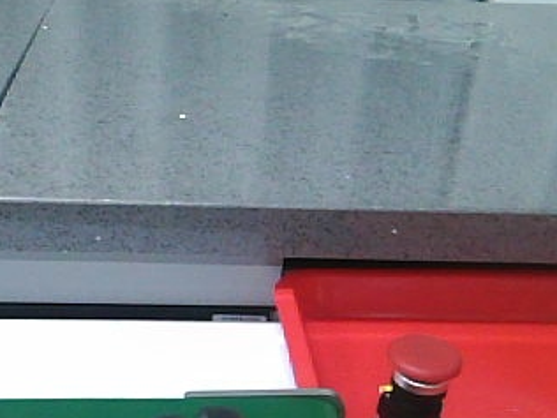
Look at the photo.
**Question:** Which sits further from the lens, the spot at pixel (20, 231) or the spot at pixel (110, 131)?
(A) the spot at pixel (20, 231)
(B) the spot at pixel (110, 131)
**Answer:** B

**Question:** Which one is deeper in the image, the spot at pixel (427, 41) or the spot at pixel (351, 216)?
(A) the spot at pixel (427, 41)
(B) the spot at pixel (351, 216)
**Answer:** A

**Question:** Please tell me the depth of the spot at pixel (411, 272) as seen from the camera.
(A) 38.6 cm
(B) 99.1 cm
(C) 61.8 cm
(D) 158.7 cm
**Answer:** C

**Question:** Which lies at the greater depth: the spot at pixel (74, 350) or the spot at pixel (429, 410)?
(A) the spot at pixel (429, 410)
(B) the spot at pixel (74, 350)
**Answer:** B

